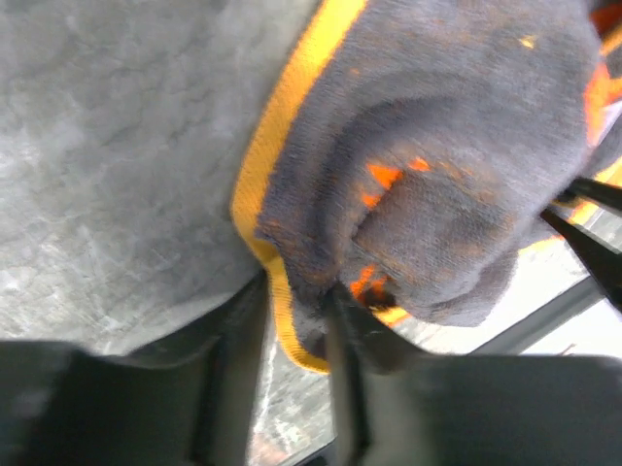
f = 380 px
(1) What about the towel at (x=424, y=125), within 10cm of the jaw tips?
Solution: Yes
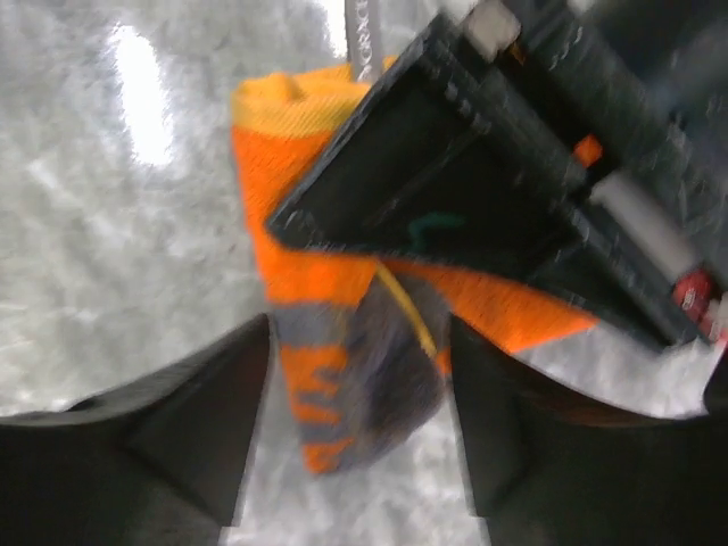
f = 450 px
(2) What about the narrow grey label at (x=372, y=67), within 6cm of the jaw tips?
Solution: No
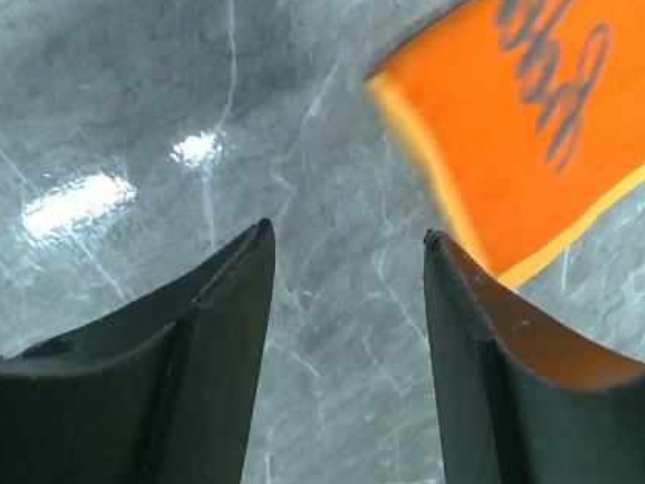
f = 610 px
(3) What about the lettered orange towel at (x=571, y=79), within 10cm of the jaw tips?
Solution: No
